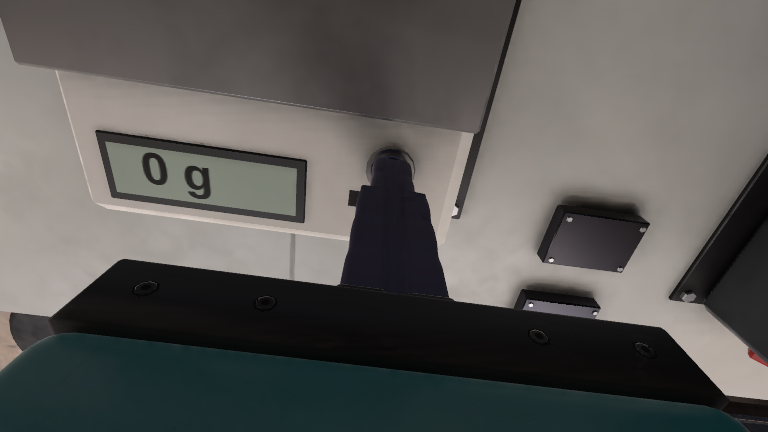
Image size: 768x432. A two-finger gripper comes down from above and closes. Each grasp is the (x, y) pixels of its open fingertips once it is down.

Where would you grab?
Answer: [[571, 269], [606, 199]]

